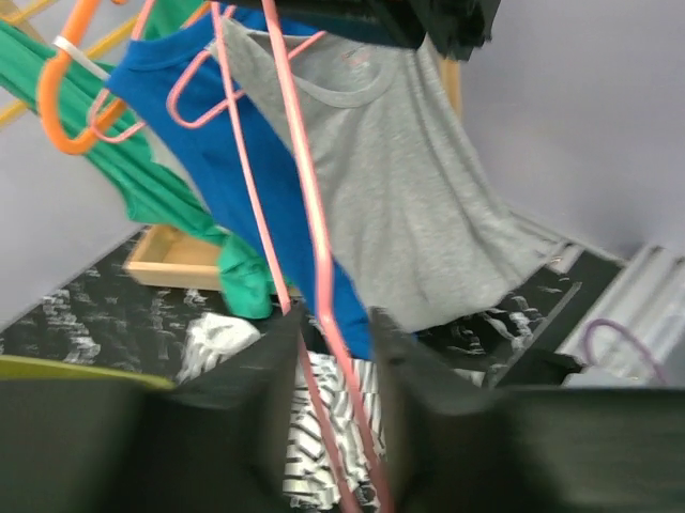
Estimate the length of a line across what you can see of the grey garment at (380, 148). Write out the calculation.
Actual span ≈ 34.0 cm
Edges: (322, 39), (469, 313)
Span in pixels = sqrt((469 - 322)^2 + (313 - 39)^2) = 311 px
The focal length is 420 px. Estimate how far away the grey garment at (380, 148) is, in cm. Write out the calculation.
Depth = focal length * actual span / span in pixels = 420 * 34.0 / 311 = 45.9 cm
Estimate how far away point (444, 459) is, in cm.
5.4
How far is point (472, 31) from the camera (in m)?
0.14
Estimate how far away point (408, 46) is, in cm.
13.8
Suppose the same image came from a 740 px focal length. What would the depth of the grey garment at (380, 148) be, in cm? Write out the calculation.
Depth = focal length * actual span / span in pixels = 740 * 34.0 / 311 = 80.9 cm
